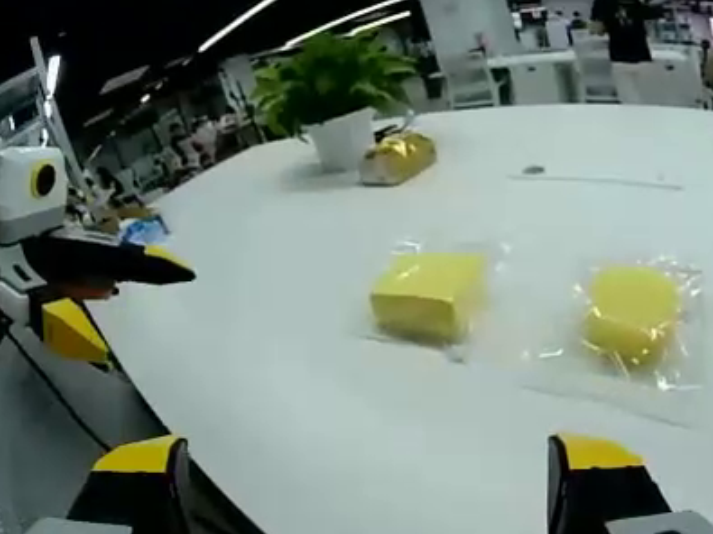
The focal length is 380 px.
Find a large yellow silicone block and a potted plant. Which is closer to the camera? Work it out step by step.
Large yellow silicone block: at (426, 298), depth: about 30.5 cm
Potted plant: at (325, 91), depth: about 72.4 cm
Comparison: 30.5 < 72.4
Closer: large yellow silicone block
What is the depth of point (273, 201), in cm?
84.1
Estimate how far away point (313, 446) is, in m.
0.259
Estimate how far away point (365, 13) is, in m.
4.544
